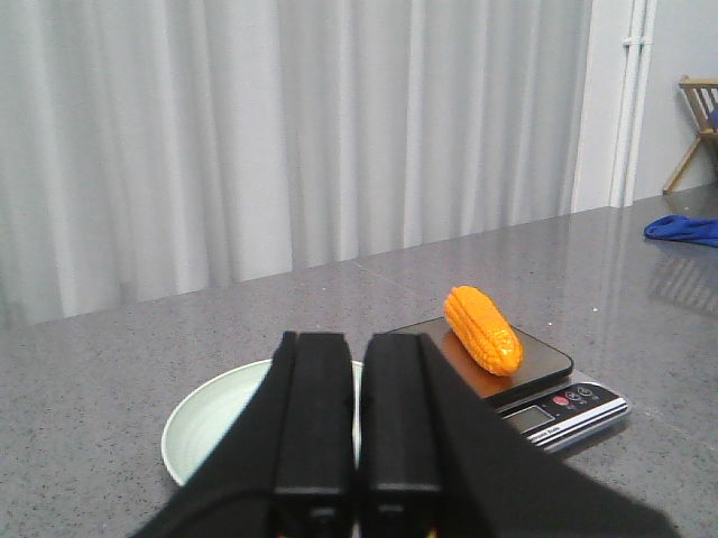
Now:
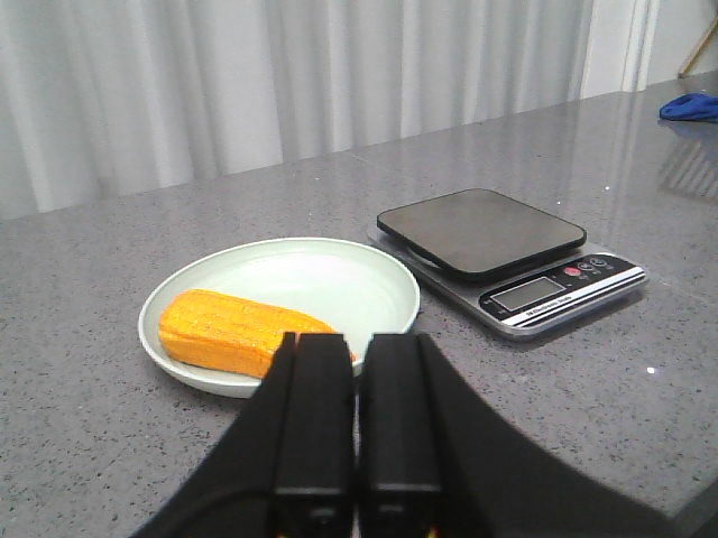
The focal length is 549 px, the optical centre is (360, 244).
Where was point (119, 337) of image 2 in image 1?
[139, 453]
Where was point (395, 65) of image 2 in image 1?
[399, 183]
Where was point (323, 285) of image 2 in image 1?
hidden
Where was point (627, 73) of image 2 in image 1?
[615, 188]
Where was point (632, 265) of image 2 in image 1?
[615, 395]
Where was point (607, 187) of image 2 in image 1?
[595, 309]
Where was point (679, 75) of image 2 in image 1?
[663, 192]
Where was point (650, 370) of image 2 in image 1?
hidden
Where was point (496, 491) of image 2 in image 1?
on the gripper
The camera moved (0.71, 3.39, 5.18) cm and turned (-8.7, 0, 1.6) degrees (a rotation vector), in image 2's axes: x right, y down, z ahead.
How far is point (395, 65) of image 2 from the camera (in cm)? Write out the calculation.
In image 1: (399, 183)
Lens distortion: small
Without the rotation = (399, 183) rotated by (8.7, 0, -1.6) degrees = (397, 95)
Shift in y = 95 − 65 = 30 px
Pixels from centre = 95 − 244 = -149 px
Depth = (focal length × move down − pixels from centre × move ahead) / shift = (549 × 3.39 − (-149) × 5.18) / 30 = (1861.11 − (-771.82)) / 30 = 2632.93 / 30 = 87.8 cm
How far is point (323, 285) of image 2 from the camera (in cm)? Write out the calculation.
In image 1: hidden, so can't triangulate
Depth by eye ≈ 45.9 cm
